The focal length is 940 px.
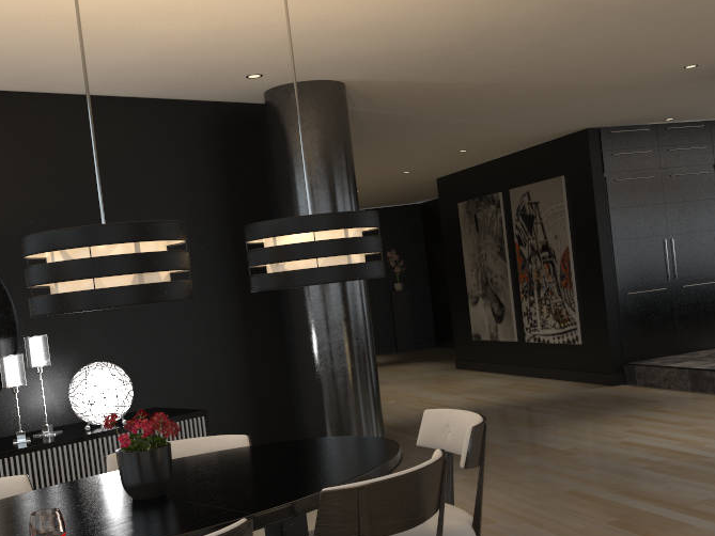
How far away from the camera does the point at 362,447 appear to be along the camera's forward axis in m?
3.62

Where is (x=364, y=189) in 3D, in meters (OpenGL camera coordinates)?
(0.11, 1.15, -13.94)

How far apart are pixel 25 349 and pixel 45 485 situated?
939mm

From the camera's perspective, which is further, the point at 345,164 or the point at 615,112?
the point at 615,112

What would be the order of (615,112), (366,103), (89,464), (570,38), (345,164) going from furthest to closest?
(615,112) > (366,103) > (345,164) > (570,38) > (89,464)

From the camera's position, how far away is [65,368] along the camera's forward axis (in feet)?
18.1

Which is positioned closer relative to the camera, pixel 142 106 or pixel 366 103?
pixel 142 106

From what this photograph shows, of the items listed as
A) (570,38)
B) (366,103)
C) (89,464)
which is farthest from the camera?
(366,103)

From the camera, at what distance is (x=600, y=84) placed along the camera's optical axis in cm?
758

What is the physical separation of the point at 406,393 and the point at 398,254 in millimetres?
6702

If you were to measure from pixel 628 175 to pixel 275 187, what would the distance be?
514 cm

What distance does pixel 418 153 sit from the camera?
10489mm

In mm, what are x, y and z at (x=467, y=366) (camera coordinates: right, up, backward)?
(1534, -1383, -13144)

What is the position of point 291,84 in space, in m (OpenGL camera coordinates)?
(-0.43, 1.18, -6.17)

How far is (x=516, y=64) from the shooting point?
644cm

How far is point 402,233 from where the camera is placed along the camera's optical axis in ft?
58.4

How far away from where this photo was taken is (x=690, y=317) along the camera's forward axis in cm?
1034

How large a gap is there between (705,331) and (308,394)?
5.90m

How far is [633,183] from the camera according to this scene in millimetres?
10172

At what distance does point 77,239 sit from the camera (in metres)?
2.88

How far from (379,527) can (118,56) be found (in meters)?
3.16

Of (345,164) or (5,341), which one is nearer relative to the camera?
(5,341)

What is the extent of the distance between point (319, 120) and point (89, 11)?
85.4 inches
